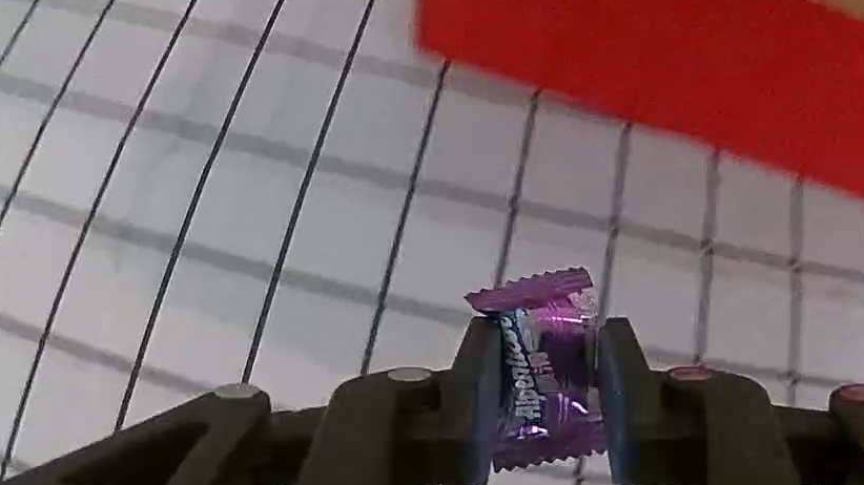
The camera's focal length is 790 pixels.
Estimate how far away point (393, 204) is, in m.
0.282
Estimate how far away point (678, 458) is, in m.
0.093
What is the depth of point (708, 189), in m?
0.311
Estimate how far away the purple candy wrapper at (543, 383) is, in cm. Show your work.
Actual span ≈ 3.6 cm
Opposite edges: (527, 278), (555, 458)
Apparent span = sqrt((555 - 527)^2 + (458 - 278)^2) = 182 px
Distance = focal length * actual span / apparent span = 790 * 3.6 / 182 = 15.6 cm
